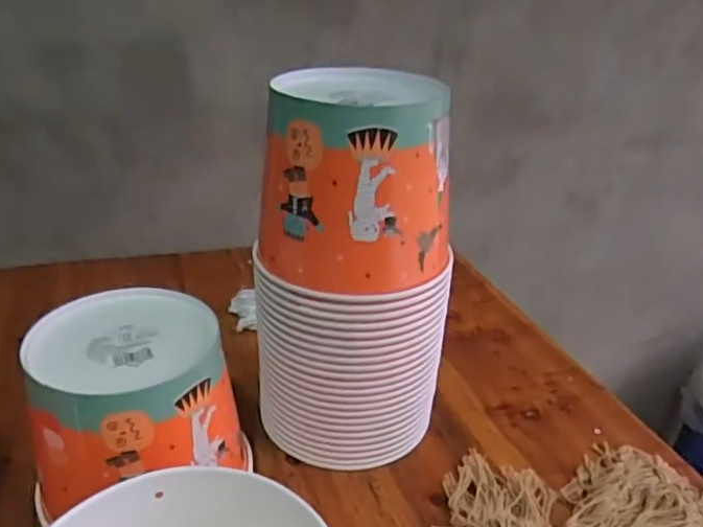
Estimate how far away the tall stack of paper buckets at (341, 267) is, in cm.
50.7
